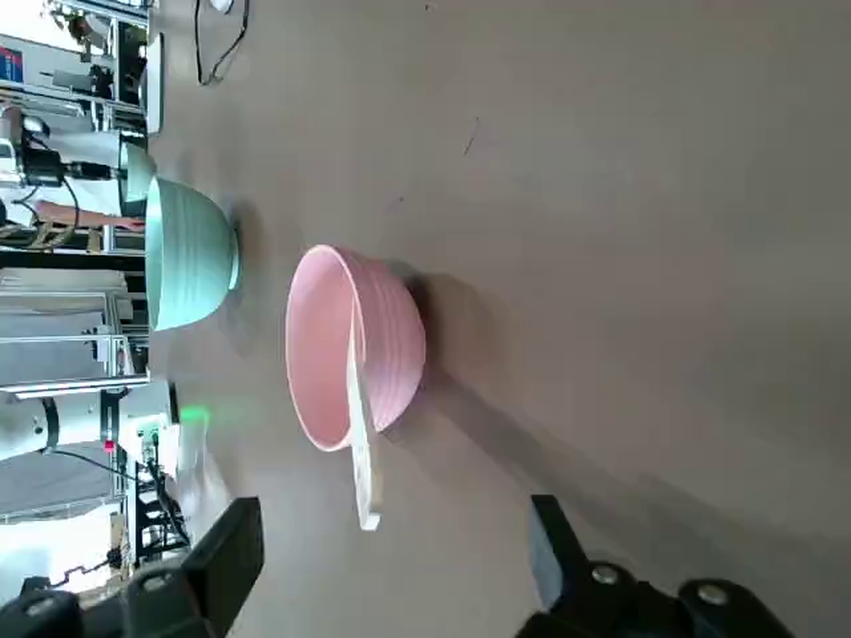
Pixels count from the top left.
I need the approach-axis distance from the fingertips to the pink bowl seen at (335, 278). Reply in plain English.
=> 18.5 cm forward.
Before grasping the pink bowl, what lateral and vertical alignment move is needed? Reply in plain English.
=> 5.1 cm to the left and 6.1 cm up to line up with the pink bowl.
